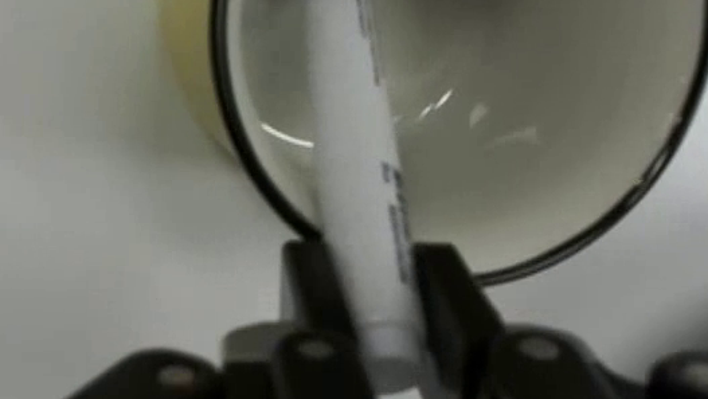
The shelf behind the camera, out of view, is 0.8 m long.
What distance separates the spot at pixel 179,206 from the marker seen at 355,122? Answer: 99mm.
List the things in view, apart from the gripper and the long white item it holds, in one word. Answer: Bowl
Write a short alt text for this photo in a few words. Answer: Gripper holding a white marker over a bowl
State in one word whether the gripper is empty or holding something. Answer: Holding
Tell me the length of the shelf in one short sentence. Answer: The shelf is 0.8 m long.
